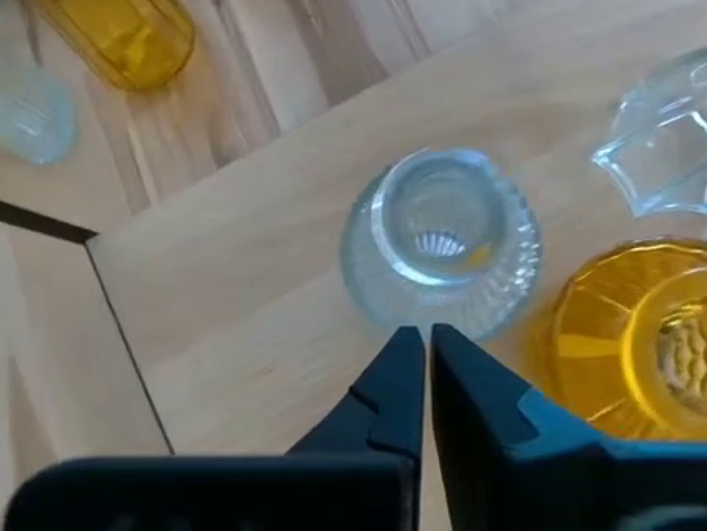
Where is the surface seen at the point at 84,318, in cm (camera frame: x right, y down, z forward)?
(-15.4, 3.0, 30.0)

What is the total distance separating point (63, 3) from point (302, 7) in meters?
0.13

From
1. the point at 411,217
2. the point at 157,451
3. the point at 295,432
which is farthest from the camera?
the point at 157,451

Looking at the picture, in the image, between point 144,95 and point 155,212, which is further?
point 144,95

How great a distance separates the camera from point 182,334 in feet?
0.80

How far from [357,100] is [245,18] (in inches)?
4.77

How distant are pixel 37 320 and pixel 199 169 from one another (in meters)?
0.13

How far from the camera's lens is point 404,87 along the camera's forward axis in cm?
25.0

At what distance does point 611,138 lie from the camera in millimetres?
234

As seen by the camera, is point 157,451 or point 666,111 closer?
point 666,111

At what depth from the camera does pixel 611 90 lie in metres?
0.24

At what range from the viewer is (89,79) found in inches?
12.83

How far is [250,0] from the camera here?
1.053ft

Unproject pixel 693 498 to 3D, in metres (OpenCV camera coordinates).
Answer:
(0.024, 0.016, 0.034)

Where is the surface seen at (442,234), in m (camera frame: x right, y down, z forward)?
(0.026, -0.009, 0.145)

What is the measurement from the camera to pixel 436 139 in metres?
0.24

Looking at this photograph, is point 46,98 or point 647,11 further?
point 46,98

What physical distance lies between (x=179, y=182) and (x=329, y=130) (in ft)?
0.36

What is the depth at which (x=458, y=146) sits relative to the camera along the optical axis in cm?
24.2

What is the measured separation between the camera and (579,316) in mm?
148

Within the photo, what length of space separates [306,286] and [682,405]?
0.16 meters

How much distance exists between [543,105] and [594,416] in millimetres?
156

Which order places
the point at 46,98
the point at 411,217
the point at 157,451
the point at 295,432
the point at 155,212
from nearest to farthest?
the point at 411,217 < the point at 295,432 < the point at 155,212 < the point at 157,451 < the point at 46,98
